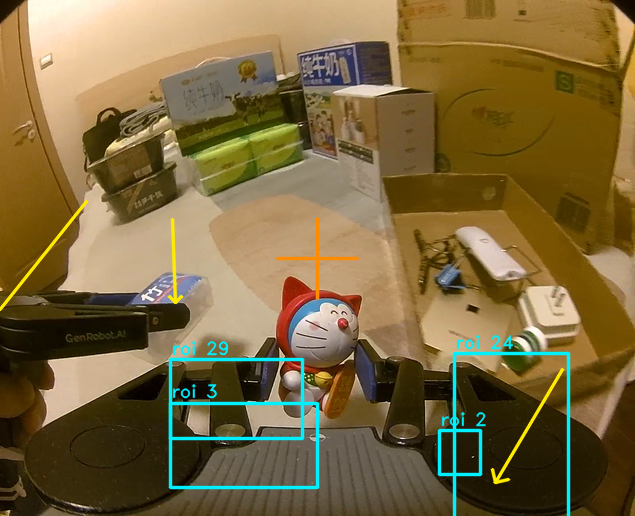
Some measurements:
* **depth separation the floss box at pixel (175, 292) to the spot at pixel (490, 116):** 13.9 cm
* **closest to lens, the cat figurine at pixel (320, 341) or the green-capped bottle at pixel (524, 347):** The cat figurine
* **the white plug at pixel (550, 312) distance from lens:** 21.9 cm
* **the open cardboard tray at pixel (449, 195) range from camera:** 40.7 cm
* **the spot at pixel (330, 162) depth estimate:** 65.7 cm
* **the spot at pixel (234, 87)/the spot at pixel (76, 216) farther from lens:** The spot at pixel (76, 216)
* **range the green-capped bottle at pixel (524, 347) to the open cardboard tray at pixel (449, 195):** 27.6 cm
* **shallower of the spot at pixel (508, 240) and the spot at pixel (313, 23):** The spot at pixel (508, 240)
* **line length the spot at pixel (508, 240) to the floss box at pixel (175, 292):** 40.7 cm
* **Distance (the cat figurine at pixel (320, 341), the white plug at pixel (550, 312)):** 24.4 cm
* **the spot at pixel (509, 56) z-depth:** 25.9 cm
